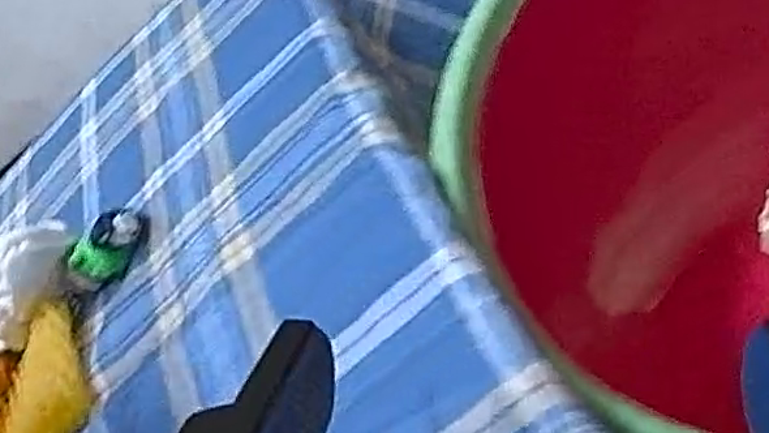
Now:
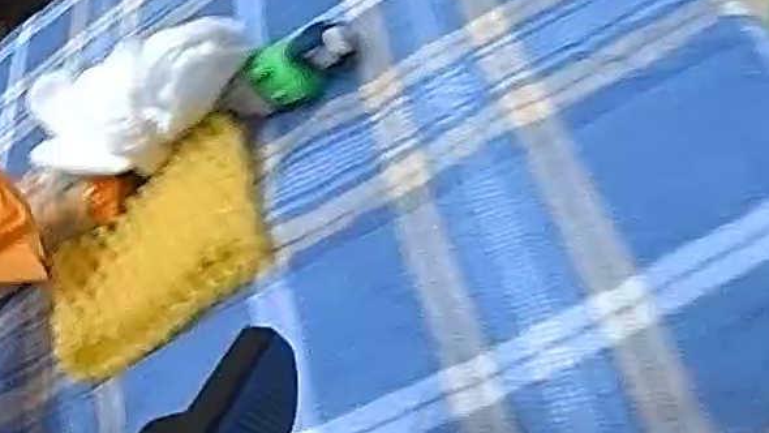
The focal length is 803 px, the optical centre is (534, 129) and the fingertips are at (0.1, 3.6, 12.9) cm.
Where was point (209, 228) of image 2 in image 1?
[44, 390]
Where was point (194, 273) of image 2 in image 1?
[45, 419]
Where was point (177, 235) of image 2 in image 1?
[30, 396]
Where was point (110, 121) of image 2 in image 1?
out of view
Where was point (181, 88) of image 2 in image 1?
[11, 280]
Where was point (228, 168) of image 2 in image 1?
[54, 341]
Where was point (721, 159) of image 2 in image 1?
[349, 272]
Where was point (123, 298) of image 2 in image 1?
out of view
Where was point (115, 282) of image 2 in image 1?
out of view
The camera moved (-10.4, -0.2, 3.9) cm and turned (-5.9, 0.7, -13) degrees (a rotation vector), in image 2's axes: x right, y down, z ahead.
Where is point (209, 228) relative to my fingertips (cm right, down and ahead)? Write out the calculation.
Same point in image 1: (44, 390)
Lens distortion: too large to triangulate
Estimated depth ~ 21.2 cm
Right of the camera ~ -9.2 cm
Down from the camera ~ 2.8 cm
Offset = (right, down, depth) - fingertips = (-9.2, 2.8, 21.2) - (0.1, 3.6, 12.9) = (-9.3, -0.8, 8.3) cm
If I closed now, would that point be between the fingertips? no
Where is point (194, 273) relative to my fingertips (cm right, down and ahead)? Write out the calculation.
Same point in image 1: (45, 419)
Lens distortion: too large to triangulate
Estimated depth ~ 20.8 cm
Right of the camera ~ -9.5 cm
Down from the camera ~ 4.0 cm
Offset = (right, down, depth) - fingertips = (-9.5, 4.0, 20.8) - (0.1, 3.6, 12.9) = (-9.6, 0.4, 7.9) cm
If I closed now, would that point be between the fingertips? no
